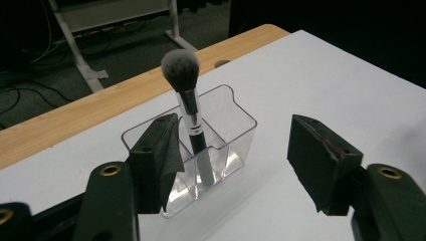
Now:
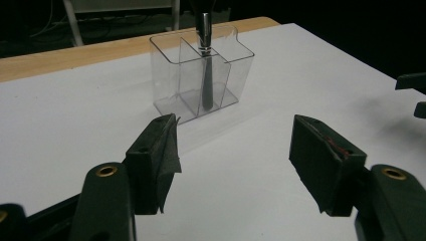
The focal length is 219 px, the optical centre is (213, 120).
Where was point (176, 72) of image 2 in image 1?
hidden
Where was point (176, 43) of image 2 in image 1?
hidden
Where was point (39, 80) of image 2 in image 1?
[14, 172]
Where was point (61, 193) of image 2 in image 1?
out of view
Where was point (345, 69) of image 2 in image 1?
[369, 89]
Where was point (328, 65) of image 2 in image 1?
[348, 87]
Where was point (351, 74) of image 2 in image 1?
[377, 96]
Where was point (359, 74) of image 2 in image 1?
[387, 94]
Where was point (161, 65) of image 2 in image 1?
hidden
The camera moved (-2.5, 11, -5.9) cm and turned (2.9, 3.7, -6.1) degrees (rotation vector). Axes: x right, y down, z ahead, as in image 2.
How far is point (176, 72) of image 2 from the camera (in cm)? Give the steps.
In image 1: hidden, so can't triangulate
Depth by eye: about 23.6 cm
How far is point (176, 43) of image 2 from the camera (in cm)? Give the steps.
In image 1: hidden, so can't triangulate
Depth by eye: about 27.7 cm
